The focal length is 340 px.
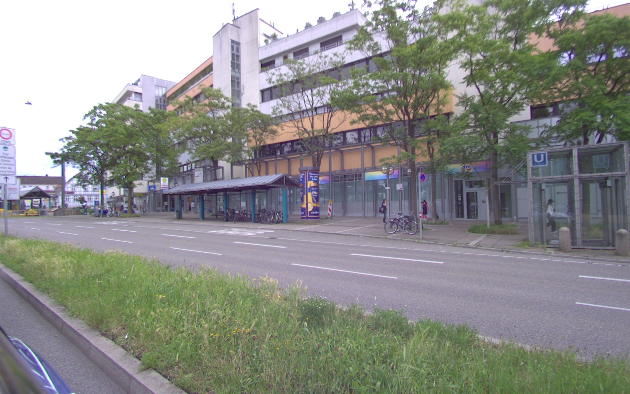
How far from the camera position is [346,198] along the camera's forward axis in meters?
33.6

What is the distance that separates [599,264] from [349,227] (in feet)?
45.2

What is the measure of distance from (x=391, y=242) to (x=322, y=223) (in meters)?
11.4

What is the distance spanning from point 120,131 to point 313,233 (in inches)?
1018

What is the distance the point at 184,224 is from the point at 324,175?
47.3 feet

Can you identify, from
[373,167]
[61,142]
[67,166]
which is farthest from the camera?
[67,166]

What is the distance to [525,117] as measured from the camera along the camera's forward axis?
89.2 ft

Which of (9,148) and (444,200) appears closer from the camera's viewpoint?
(9,148)

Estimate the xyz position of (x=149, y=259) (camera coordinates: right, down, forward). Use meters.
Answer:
(-4.77, 1.73, 9.67)

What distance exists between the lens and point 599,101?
43.5 feet

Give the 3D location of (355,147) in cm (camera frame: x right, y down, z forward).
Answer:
(388, -465, 3293)

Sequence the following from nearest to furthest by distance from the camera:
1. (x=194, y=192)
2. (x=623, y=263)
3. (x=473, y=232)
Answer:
(x=623, y=263) < (x=473, y=232) < (x=194, y=192)

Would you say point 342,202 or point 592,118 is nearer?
point 592,118

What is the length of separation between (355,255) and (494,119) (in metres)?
10.5

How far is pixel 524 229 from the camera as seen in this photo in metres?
19.4

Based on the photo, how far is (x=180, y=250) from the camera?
38.9ft

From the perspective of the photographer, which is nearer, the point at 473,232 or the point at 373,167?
the point at 473,232

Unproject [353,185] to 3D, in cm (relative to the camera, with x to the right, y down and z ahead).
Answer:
(409, -122, 3600)

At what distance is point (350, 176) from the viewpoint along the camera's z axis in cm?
3295

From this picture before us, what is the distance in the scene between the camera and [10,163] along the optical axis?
12.0 meters

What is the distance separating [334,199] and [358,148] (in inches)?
219

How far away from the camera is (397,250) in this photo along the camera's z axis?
41.7 feet

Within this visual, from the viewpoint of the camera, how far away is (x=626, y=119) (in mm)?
12946
